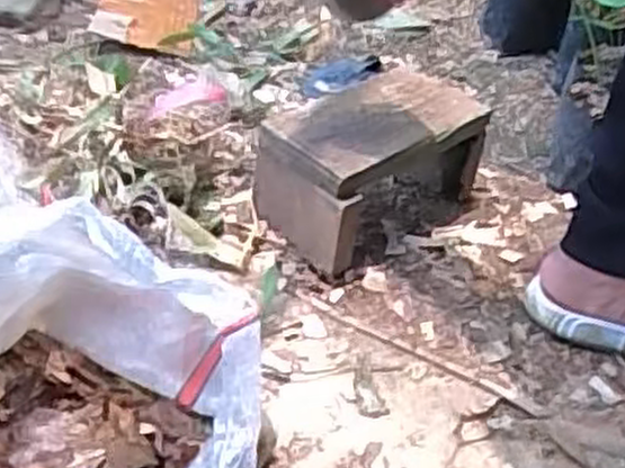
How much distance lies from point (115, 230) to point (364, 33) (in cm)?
79.1

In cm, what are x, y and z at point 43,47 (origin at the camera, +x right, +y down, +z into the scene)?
(-37.7, -26.2, 127.2)

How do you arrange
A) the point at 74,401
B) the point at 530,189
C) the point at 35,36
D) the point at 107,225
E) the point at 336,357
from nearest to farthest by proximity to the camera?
the point at 107,225, the point at 74,401, the point at 336,357, the point at 530,189, the point at 35,36

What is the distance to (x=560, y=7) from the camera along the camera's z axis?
1.283 metres

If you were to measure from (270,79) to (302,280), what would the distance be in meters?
0.433

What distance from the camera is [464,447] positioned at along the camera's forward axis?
2.484ft

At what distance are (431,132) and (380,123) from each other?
55 millimetres

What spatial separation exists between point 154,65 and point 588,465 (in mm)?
770

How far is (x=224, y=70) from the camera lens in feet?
4.156

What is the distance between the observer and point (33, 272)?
27.35 inches

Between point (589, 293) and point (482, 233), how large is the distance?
0.566 feet

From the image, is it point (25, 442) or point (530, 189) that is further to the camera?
point (530, 189)

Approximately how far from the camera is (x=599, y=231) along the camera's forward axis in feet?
2.740

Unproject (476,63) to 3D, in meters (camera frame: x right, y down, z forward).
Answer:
(0.244, -0.253, 1.312)

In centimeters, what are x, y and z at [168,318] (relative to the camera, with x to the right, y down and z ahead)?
(-11.1, 6.5, 71.4)

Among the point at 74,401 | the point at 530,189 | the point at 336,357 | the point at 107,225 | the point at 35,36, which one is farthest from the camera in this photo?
the point at 35,36

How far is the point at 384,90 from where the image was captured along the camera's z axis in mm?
977

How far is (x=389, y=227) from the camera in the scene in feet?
3.257

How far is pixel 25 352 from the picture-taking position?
757mm

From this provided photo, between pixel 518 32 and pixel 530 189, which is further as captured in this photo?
pixel 518 32

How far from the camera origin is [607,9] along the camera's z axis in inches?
44.35

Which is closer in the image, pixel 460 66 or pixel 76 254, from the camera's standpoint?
pixel 76 254

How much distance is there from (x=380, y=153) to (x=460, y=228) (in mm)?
164
